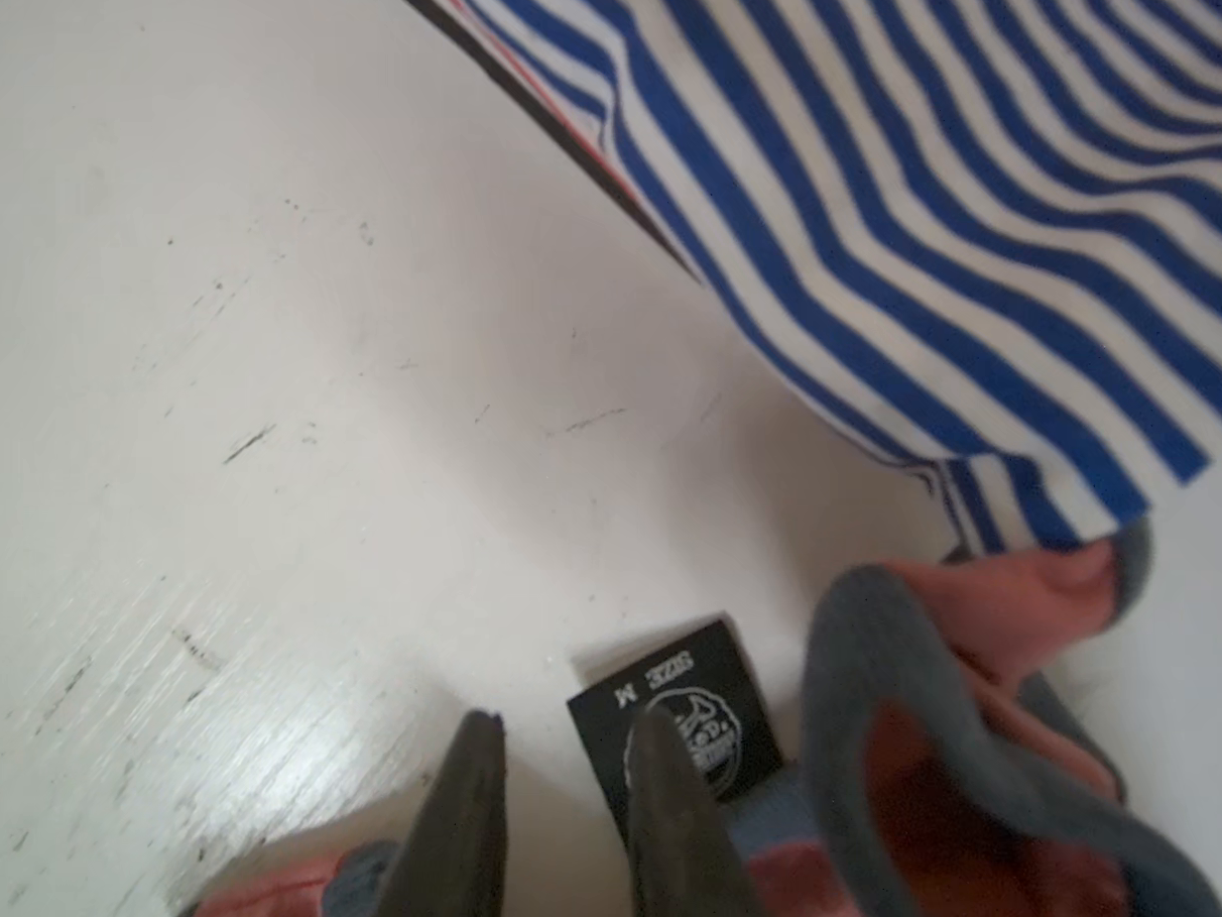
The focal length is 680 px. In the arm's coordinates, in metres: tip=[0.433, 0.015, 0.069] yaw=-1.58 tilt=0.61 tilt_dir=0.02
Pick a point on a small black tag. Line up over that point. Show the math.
Small black tag: at (689, 677)
Going straight down, the gripper lands at: (568, 645)
Offset right in the picture ≈ 0.027 m
Offset up in the picture ≈ -0.005 m
Picture right, in the arm's axes = (cos(yaw), sin(yaw)) = (cos(-1.58), sin(-1.58)) = (-0.009, -1.000)
Picture up, in the arm's axes = (-sin(yaw), cos(yaw)) = (1.000, -0.009)
Move = offset right × picture right + offset up × picture up = 0.027 × (-0.009, -1.000) + (-0.005) × (1.000, -0.009) = (-0.005, -0.027) m
Goal = tip + move = (0.433, 0.015) + (-0.005, -0.027) = (0.428, -0.012) m
Distance to move = √((-0.005)² + (-0.027)²) = 0.027 m
Lined up to begin with (within 0.02 m)? 0.027 ≥ 0.02, so no
